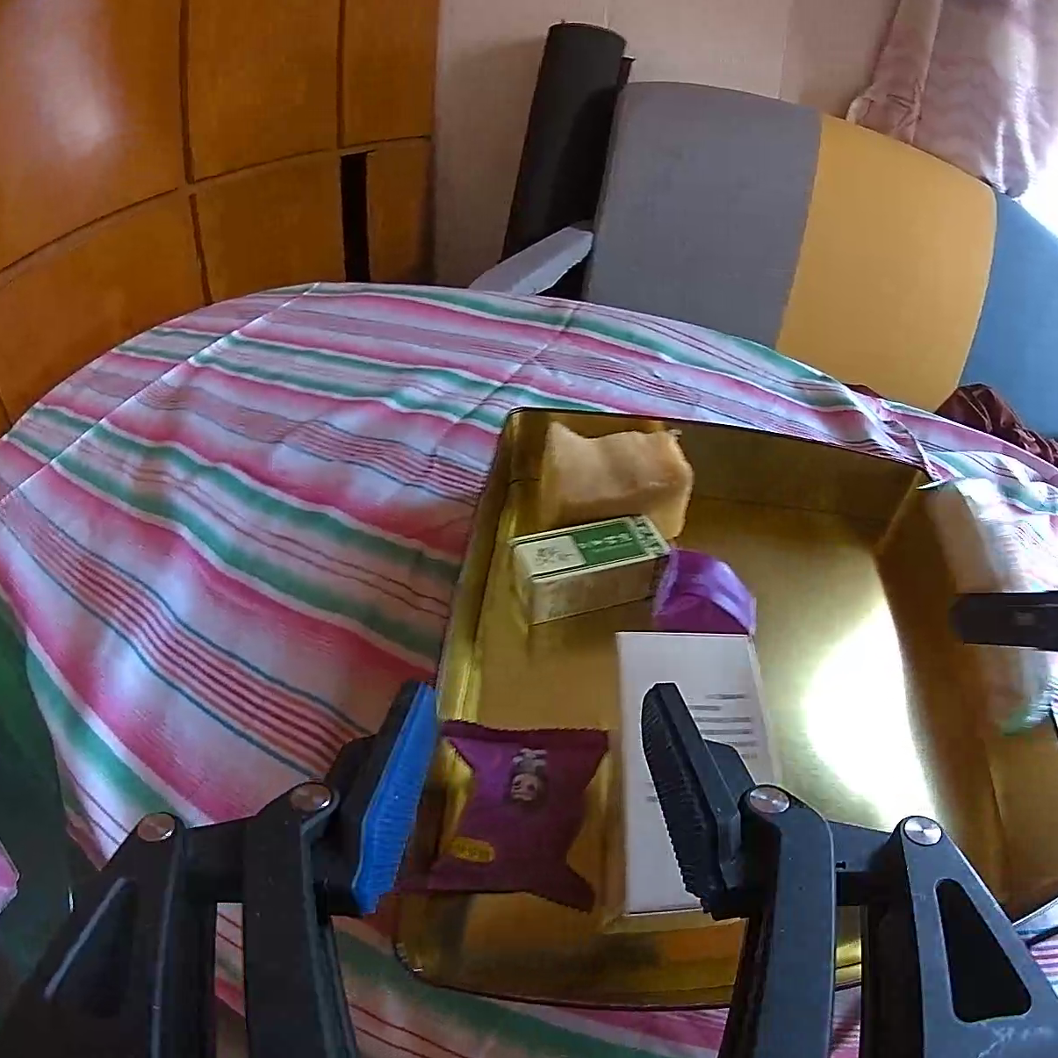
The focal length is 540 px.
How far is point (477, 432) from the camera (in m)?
0.357
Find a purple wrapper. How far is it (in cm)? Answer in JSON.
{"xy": [701, 596], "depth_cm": 21.3}
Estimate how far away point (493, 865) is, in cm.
15.2
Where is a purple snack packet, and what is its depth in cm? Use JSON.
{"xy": [519, 801], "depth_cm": 15.8}
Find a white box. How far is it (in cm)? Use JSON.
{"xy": [728, 691], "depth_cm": 16.5}
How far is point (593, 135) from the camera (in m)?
0.819
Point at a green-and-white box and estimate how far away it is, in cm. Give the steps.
Position in the image: (583, 568)
Opposite edges: (517, 583), (668, 551)
Span in pixels = √((668 − 517)² + (583 − 551)²) = 154 px
Real span ≈ 7.0 cm
Distance = focal length × real span / span in pixels = 540 × 7.0 / 154 = 24.5 cm
